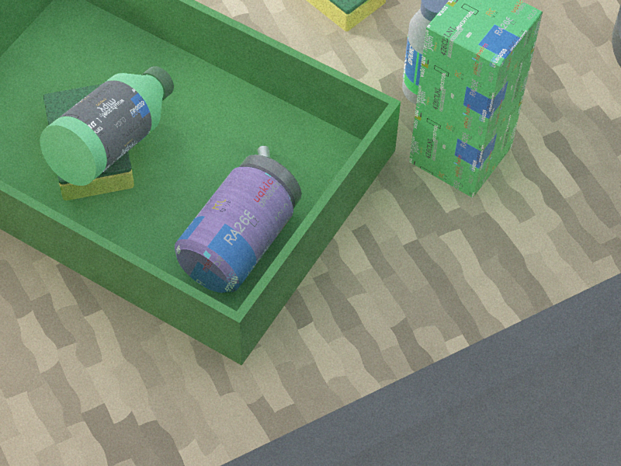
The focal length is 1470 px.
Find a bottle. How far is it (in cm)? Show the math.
Position in the image: (105, 125)
Edge pixels: (89, 95), (130, 147)
Apparent size = √((130 − 89)² + (147 − 95)²) = 66 px
Physical size ≈ 5.7 cm
Depth = focal length × physical size / apparent size = 1470 × 5.7 / 66 = 127.0 cm
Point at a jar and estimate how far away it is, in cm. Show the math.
Position in the image: (238, 224)
Edge pixels: (195, 280), (283, 166)
Apparent size = √((283 − 195)² + (280 − 166)²) = 144 px
Physical size ≈ 12.4 cm
Depth = focal length × physical size / apparent size = 1470 × 12.4 / 144 = 126.6 cm
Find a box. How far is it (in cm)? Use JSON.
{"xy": [472, 88], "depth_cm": 120.5}
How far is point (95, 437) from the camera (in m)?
1.194
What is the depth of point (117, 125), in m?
1.242
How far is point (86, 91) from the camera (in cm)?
133.7
